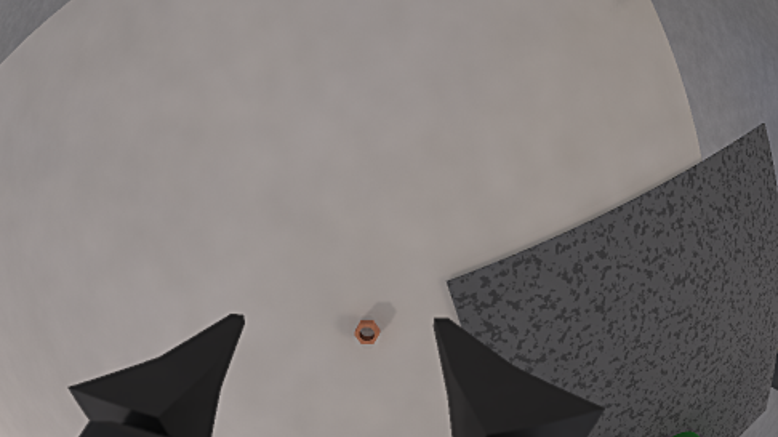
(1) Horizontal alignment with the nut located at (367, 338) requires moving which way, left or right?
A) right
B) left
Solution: A
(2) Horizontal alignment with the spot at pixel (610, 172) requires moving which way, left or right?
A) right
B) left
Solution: A
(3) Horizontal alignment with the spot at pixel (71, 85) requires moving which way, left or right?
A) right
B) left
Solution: B
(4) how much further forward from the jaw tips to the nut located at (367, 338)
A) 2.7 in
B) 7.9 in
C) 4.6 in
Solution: A
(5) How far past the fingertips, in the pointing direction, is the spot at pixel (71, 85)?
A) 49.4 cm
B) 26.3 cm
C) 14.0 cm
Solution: C
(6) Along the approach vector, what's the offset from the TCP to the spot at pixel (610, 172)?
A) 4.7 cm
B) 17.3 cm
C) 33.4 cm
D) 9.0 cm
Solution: D
